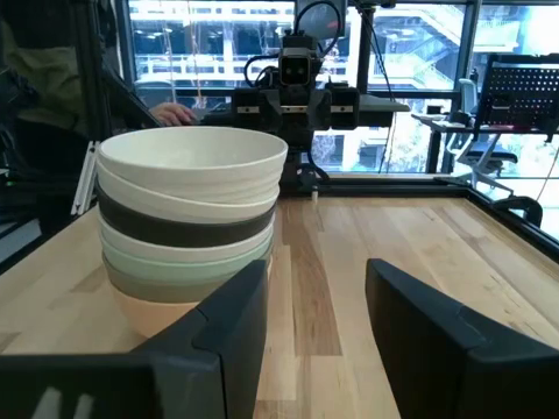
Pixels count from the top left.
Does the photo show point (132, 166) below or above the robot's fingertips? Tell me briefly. In the photo, point (132, 166) is above the robot's fingertips.
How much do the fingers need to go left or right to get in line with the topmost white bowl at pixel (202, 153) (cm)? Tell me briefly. Around 9.0 centimeters left.
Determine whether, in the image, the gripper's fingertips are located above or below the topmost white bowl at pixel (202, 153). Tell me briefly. The gripper's fingertips appear below the topmost white bowl at pixel (202, 153) in the image.
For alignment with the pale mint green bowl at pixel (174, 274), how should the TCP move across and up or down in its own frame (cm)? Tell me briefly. Shift 9.3 centimeters left and 8.6 centimeters down.
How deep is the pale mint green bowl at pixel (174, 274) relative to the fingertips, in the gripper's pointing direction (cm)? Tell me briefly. 14.9 centimeters more.
